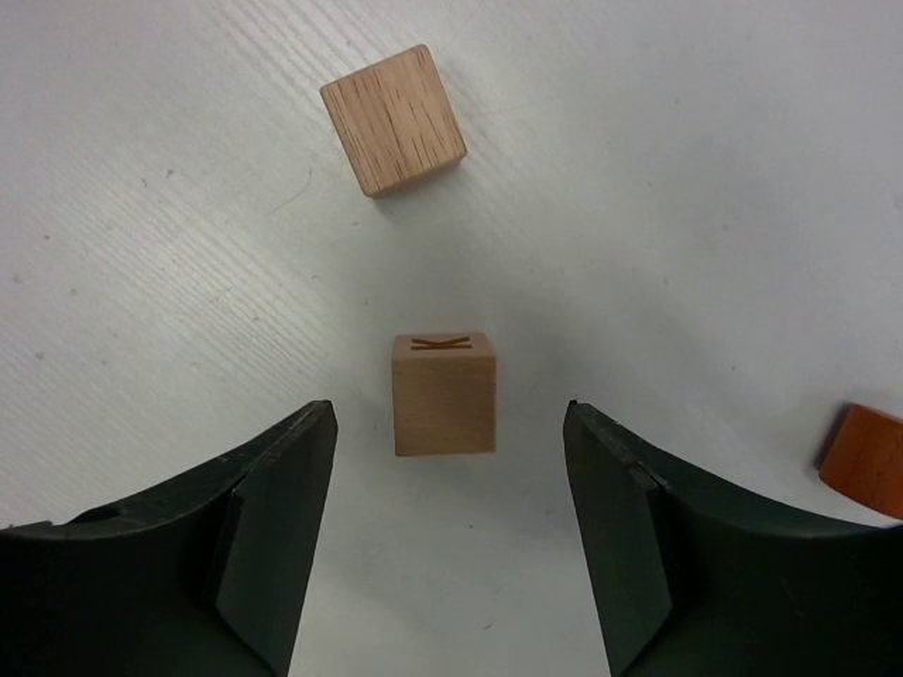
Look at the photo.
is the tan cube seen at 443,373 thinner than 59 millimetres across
yes
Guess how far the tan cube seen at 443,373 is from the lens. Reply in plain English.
Seen from the camera, the tan cube seen at 443,373 lies at a depth of 0.153 metres.
